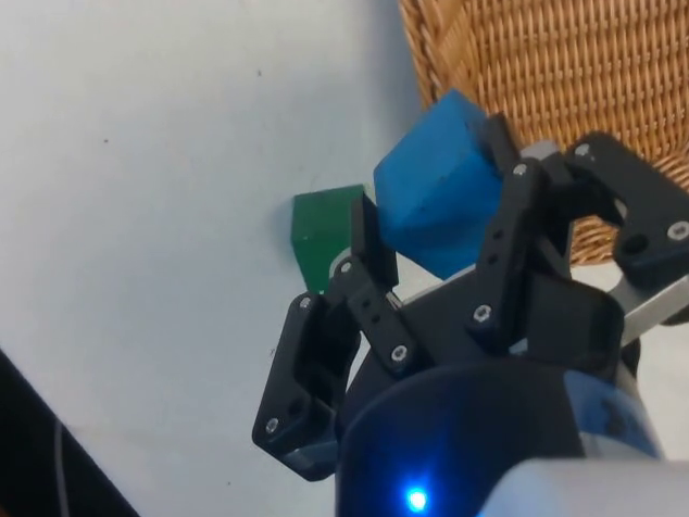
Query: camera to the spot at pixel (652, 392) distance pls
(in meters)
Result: Around 0.600 m
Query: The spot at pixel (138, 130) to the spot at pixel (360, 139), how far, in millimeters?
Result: Around 144 mm
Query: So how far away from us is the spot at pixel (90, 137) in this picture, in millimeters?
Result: Around 438 mm
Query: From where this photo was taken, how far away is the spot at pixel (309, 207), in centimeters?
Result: Around 45.0 cm
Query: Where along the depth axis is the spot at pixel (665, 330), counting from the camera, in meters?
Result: Around 0.549 m
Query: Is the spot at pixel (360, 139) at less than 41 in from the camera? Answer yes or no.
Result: Yes
